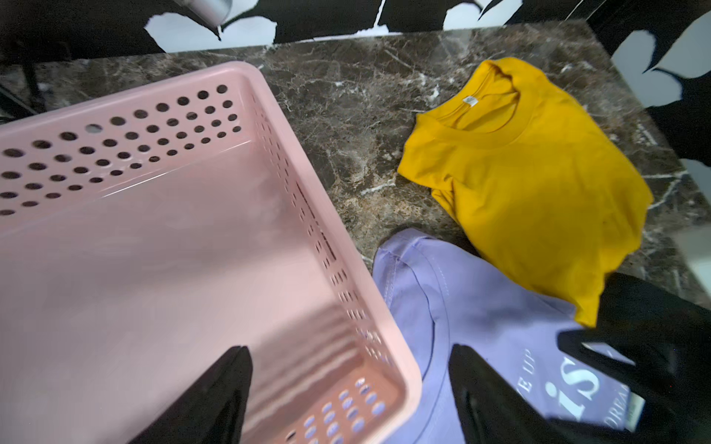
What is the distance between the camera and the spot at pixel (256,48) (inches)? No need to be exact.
12 in.
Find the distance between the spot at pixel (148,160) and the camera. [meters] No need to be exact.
0.21 m.
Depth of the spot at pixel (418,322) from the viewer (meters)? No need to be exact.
0.22 m.
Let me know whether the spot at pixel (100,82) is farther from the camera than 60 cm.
No.
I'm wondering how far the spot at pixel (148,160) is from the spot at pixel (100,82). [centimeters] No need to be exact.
12 cm.
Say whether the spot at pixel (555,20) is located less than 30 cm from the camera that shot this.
No.
